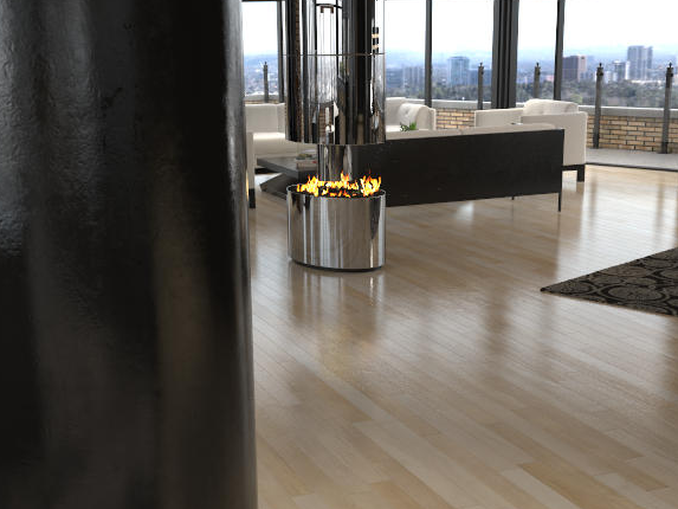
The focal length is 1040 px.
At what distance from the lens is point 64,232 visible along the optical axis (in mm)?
2146

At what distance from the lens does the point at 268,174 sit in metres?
12.7

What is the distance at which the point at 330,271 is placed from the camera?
7.41 meters

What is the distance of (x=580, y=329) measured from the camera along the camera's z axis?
5.89 meters

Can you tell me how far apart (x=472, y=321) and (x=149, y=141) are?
4172 millimetres

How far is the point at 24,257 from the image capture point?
2.17m

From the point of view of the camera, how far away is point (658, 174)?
1211 cm

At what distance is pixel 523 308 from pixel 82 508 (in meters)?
4.43

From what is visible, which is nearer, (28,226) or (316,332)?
(28,226)

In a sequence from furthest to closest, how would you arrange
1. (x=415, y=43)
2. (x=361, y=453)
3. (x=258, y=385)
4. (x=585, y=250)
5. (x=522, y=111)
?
(x=415, y=43)
(x=522, y=111)
(x=585, y=250)
(x=258, y=385)
(x=361, y=453)

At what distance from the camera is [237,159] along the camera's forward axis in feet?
7.44

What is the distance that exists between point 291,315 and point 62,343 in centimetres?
407

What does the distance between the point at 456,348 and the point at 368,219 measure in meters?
1.92

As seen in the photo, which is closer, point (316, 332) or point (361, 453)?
point (361, 453)

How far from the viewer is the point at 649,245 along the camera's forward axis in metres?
8.17

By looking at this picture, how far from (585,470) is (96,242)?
97.6 inches

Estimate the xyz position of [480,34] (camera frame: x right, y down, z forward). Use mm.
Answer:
(1794, -2780, 13635)

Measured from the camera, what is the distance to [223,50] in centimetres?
219

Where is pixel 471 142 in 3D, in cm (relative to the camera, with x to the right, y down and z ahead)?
(115, -97, 926)

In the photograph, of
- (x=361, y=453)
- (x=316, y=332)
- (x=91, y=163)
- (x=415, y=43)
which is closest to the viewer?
(x=91, y=163)

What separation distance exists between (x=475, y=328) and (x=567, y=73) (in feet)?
26.2

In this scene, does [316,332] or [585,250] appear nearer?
[316,332]

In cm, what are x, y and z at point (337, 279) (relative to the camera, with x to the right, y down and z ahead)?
(-1, 18, 716)
